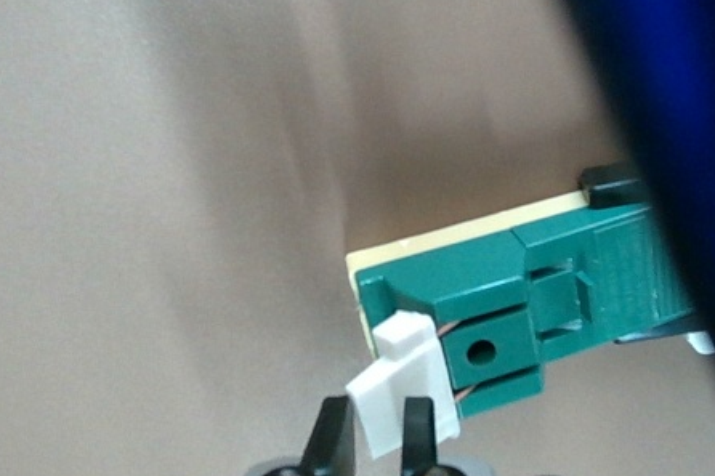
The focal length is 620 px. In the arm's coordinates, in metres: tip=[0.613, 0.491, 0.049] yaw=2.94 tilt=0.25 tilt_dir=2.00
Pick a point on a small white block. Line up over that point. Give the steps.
Small white block: pixel (411, 364)
Going straight down, the gripper lands at: (379, 439)
Gap right in the picture ~ 0.009 m
Gap up in the picture ~ 0.020 m
Picture right, in the arm's axes = (cos(yaw), sin(yaw)) = (cos(2.94), sin(2.94)) = (-0.980, 0.200)
Picture up, in the arm's axes = (-sin(yaw), cos(yaw)) = (-0.200, -0.980)
Move = gap right * picture right + gap up * picture up = 0.009 * (-0.980, 0.200) + 0.020 * (-0.200, -0.980) = (-0.013, -0.018) m
Goal = tip + move = (0.613, 0.491) + (-0.013, -0.018) = (0.600, 0.473) m
Length of the move = sqrt((-0.013)**2 + (-0.018)**2) = 0.022 m
Lined up already (within 0.02 m)? 0.022 >= 0.02, so no
